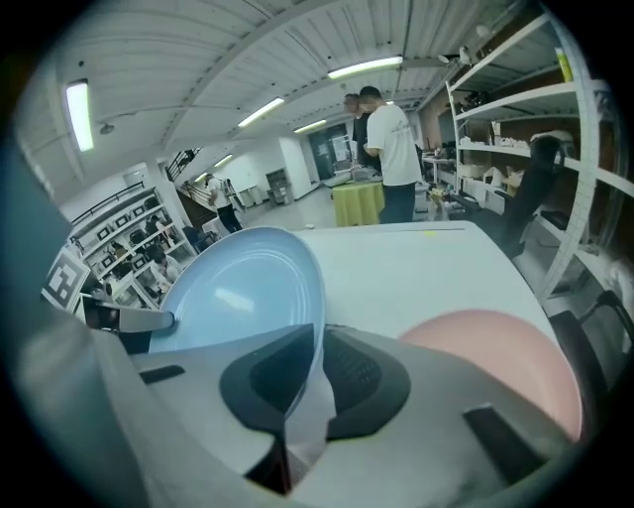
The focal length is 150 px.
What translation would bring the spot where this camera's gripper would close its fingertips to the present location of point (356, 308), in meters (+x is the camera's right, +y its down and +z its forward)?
(0.066, 0.035, 0.109)

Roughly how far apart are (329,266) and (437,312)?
21.5 cm

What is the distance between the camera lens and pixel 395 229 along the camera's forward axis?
0.372 metres

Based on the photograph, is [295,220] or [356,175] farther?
[295,220]

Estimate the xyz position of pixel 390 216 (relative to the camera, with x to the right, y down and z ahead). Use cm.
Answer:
(73.0, -33.4, 138.6)

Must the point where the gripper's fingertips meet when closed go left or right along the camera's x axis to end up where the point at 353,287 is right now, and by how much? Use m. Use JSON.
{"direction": "right", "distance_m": 0.069}

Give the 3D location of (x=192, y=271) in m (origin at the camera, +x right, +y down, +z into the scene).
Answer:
(-0.171, 0.029, 0.168)

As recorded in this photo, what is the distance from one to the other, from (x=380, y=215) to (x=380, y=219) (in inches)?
1.66

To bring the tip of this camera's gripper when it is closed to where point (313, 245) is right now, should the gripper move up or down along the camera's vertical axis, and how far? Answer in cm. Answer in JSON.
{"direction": "up", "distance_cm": 6.6}

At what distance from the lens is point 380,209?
138.1 cm

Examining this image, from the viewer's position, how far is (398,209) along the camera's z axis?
1.326 m

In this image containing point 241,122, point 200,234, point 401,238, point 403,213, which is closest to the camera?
point 401,238

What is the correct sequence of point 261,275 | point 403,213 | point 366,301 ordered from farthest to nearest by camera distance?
1. point 403,213
2. point 366,301
3. point 261,275

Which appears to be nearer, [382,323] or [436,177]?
[382,323]

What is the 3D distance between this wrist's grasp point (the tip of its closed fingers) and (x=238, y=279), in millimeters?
113

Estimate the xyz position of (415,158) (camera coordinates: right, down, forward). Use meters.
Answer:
(0.827, -0.777, 1.011)

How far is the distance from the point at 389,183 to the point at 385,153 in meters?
0.253

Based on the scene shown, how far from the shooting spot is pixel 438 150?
8.992 feet

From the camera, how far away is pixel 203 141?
9.733ft

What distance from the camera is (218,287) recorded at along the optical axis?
0.169 metres

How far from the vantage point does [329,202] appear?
4.019 m

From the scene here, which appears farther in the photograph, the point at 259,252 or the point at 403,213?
the point at 403,213

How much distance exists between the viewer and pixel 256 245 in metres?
0.181

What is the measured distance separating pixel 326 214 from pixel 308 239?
112.59 inches

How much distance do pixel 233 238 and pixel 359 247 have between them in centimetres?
27.0

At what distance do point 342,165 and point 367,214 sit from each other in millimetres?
2803

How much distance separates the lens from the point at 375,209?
1.369 metres
